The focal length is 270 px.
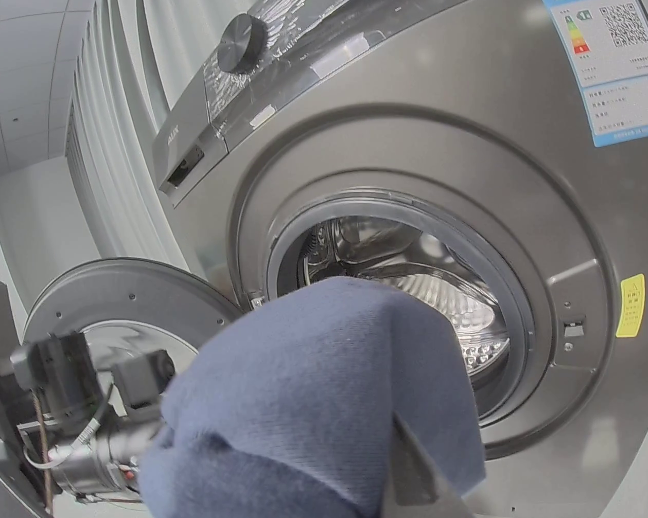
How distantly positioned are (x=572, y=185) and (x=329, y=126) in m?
0.19

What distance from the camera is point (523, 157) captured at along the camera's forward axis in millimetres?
138

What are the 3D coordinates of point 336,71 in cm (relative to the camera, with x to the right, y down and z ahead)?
(0.6, -14.4, 18.0)

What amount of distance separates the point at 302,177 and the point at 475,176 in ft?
0.52

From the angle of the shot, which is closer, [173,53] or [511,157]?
[511,157]

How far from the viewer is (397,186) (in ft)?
0.68

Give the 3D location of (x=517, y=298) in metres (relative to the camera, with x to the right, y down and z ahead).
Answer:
(0.151, 0.031, 0.177)

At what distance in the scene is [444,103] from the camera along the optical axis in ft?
0.50

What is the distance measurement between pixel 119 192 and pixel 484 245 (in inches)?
81.81

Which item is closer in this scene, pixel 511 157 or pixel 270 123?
pixel 511 157

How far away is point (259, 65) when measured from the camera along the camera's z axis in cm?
20.6

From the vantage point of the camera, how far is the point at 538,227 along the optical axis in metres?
0.15

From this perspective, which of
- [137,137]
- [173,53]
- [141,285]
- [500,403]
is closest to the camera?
[500,403]

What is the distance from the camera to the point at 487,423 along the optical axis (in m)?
0.24

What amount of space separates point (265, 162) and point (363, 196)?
0.376 ft

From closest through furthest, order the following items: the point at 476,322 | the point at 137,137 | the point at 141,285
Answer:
the point at 141,285
the point at 476,322
the point at 137,137

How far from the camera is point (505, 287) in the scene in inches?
7.03

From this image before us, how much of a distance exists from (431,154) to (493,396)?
24.8cm

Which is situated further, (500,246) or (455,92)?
(500,246)

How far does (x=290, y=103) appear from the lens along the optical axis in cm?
21.5

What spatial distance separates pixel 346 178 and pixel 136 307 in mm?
326

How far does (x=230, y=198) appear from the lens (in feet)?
1.05

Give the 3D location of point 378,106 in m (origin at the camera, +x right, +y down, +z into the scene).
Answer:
(0.038, -0.113, 0.179)
